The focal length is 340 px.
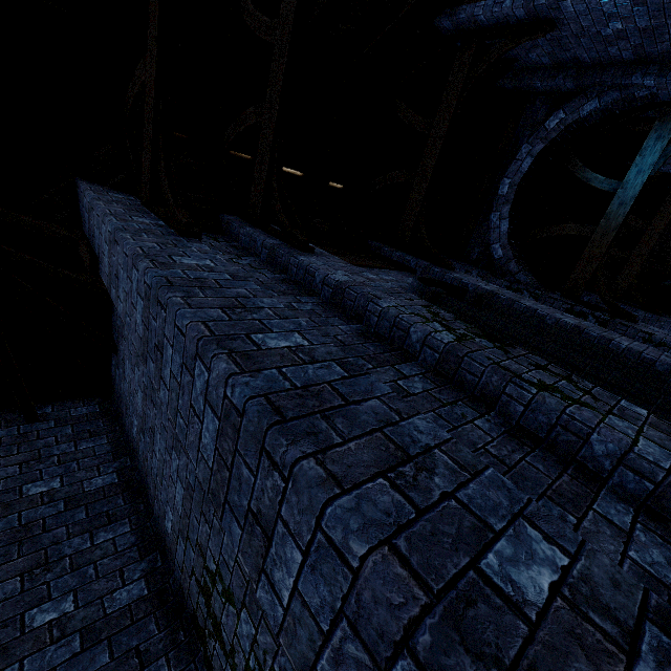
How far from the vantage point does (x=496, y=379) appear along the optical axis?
251 centimetres

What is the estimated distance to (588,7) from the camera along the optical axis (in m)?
5.19

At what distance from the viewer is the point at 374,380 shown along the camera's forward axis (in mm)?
1859

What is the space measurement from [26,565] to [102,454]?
59.6 inches

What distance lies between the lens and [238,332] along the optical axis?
76.0 inches

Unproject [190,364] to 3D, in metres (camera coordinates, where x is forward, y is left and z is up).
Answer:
(1.89, 0.82, -0.16)

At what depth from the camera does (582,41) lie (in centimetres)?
650

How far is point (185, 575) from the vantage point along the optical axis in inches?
127

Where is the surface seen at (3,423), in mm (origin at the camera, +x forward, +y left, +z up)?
(4773, 4721, -1246)

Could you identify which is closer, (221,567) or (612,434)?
(612,434)

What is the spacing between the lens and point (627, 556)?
1.58 metres

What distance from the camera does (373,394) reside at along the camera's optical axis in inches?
67.5

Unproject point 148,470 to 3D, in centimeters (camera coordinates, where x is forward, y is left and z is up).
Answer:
(409, 228, -164)

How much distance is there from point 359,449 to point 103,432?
533 centimetres

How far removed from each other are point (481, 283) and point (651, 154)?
5.01m

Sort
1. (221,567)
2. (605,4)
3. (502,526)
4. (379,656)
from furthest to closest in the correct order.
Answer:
(605,4) > (221,567) > (502,526) > (379,656)

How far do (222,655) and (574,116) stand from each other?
11032mm

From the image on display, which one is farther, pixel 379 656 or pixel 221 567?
pixel 221 567

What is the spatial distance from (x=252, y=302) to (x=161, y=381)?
828 mm

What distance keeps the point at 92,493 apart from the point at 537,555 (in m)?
5.01

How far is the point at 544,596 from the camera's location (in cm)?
96

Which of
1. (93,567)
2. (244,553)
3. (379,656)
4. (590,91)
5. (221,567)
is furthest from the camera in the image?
(590,91)

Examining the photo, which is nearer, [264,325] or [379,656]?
[379,656]
